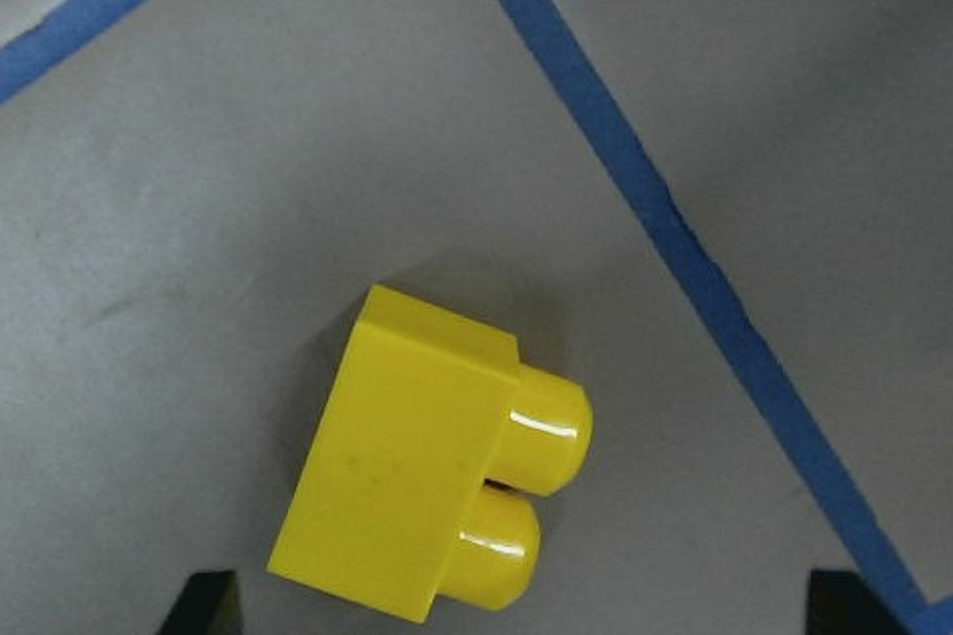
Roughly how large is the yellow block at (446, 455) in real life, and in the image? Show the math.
Physical size ≈ 6.7 cm
Edge pixels: (390, 612), (492, 328)
Size in the image = √((492 − 390)² + (612 − 328)²) = 302 px
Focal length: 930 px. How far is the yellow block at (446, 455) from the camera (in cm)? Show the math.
Distance = focal length × physical size / size in the image = 930 × 6.7 / 302 = 20.6 cm
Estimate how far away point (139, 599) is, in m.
0.242
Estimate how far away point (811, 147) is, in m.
0.209
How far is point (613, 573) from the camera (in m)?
0.235
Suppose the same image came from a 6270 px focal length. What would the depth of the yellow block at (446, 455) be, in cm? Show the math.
Distance = focal length × physical size / size in the image = 6270 × 6.7 / 302 = 139.1 cm
